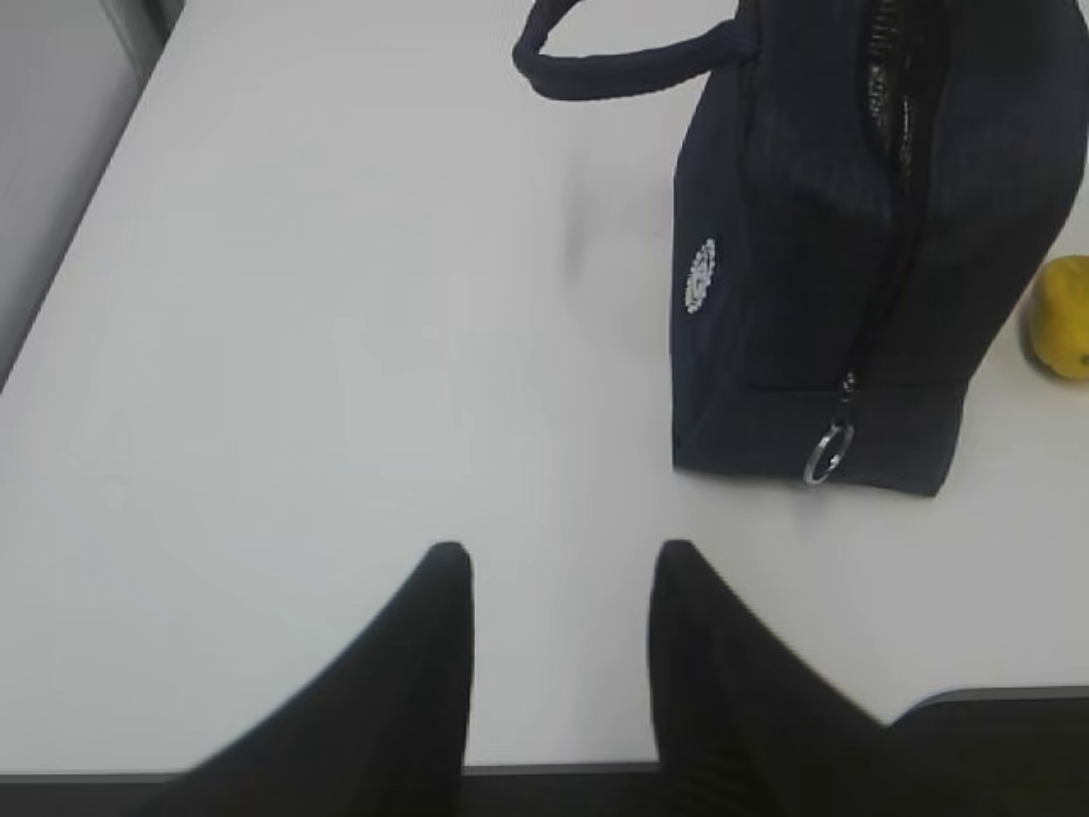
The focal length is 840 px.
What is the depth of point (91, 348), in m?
0.49
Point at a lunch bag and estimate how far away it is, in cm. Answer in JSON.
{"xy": [800, 256], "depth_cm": 30.3}
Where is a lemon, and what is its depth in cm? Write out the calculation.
Pixel: (1064, 314)
Edges: (1059, 259), (1059, 375)
Size in the image = 375 - 259 = 116 px
Actual size ~ 6.2 cm
Distance = focal length * actual size / size in the image = 840 * 6.2 / 116 = 44.9 cm
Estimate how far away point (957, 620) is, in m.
0.36
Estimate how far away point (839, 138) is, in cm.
29.0
